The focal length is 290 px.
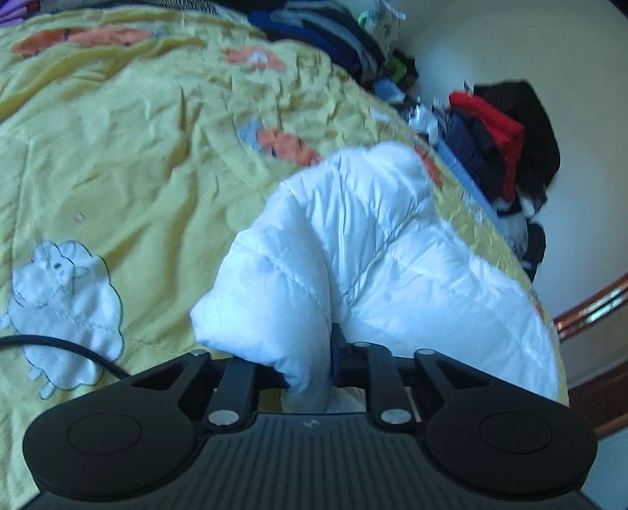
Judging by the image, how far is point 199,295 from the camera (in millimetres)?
143

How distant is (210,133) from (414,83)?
2671mm

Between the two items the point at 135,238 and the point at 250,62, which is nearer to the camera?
the point at 135,238

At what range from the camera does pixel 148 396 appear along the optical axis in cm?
6.2

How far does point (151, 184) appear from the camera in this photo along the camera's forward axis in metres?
0.15

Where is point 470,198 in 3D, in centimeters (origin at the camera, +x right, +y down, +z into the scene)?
(40.0, -15.6, 63.1)

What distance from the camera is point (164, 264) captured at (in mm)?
137

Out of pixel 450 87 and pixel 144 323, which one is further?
pixel 450 87

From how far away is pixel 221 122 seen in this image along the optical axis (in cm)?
21.3

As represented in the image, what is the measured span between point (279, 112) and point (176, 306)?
9.22 inches

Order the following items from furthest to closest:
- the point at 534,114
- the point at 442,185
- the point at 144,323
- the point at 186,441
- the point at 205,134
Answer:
the point at 534,114
the point at 442,185
the point at 205,134
the point at 144,323
the point at 186,441

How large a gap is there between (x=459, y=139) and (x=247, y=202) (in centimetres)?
153.3

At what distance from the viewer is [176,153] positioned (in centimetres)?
17.2

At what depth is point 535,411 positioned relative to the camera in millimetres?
49

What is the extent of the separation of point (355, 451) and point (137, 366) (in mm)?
103

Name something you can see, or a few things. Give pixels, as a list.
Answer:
- white puffy jacket (376,251)

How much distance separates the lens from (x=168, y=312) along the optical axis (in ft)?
0.42

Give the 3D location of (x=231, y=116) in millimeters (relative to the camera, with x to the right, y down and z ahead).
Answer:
(-66, -125, 224)
